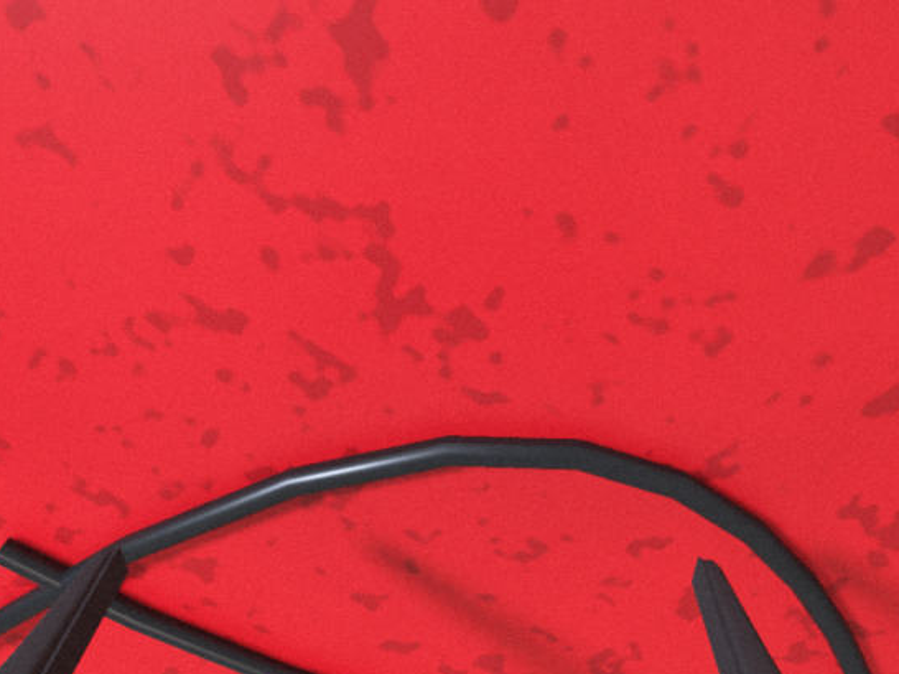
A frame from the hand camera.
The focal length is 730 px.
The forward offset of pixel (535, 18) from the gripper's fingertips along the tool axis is 3 centimetres.
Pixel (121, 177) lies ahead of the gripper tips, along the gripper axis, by 3 centimetres.
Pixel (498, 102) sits 10 centimetres from the camera.
